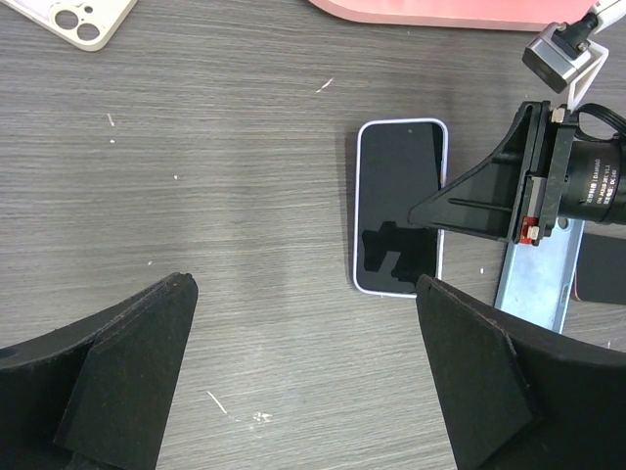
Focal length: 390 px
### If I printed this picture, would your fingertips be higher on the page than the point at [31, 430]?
yes

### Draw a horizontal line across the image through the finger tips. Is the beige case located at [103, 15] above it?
yes

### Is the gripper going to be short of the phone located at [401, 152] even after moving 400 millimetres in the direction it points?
no

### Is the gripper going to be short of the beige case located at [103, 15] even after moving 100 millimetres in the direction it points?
yes

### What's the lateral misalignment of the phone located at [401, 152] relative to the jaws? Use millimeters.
right 87 millimetres

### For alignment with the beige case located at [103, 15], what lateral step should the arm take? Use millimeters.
left 165 millimetres

